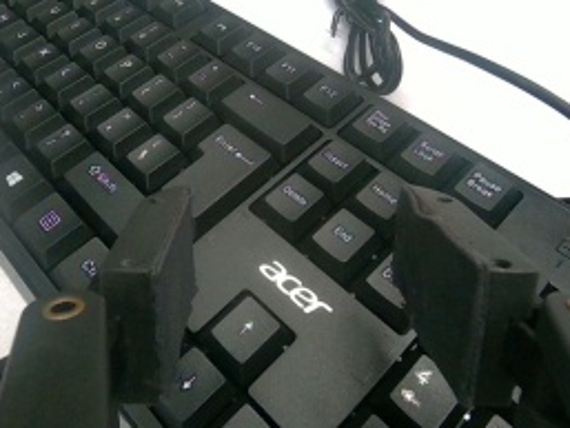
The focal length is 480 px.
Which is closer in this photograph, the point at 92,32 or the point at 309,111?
the point at 309,111

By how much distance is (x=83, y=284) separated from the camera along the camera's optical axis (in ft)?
0.428

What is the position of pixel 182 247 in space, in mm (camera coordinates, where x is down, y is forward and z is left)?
(6, 88, 19)

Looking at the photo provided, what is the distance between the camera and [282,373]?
121 mm

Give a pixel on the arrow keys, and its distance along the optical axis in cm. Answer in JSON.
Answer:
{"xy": [245, 331], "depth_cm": 12.3}

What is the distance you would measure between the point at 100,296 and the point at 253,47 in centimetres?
13.9

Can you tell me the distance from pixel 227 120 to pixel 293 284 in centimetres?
6.7

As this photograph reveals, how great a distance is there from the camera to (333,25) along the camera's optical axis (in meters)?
0.225

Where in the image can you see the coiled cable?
[371,32]

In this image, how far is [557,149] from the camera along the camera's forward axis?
0.184m

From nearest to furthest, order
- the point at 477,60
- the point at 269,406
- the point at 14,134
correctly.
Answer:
the point at 269,406
the point at 477,60
the point at 14,134

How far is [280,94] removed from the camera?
6.85 inches

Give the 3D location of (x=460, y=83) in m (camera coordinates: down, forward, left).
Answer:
(-0.055, 0.204, -0.073)

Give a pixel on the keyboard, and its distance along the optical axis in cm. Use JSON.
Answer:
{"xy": [116, 98], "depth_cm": 17.0}

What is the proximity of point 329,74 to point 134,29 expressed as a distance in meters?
0.085

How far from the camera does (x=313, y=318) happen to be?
12.8 cm

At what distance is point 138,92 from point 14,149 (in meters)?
0.047

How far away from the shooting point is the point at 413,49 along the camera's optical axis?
217mm

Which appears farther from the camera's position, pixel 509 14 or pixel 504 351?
pixel 509 14

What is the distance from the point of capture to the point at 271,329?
4.88 inches
